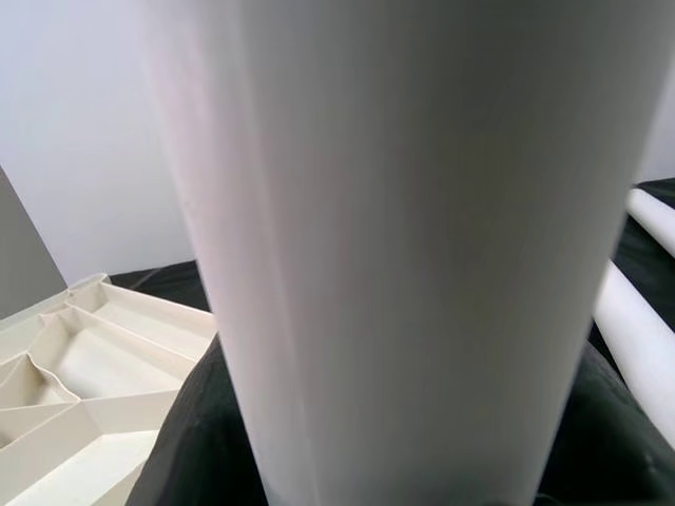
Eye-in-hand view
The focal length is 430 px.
How far does the spot at 234,421 lie from the point of view of this shot? Roughly is fine.
about 6 centimetres
Quick one: depth of the spot at 506,144? Roughly is fine.
about 4 centimetres
Quick check: how far is the spot at 234,421 from the spot at 139,363? Roughly is fine.
about 36 centimetres
Is it the spot at 556,312 or the spot at 139,363 that's closer to the camera?
the spot at 556,312
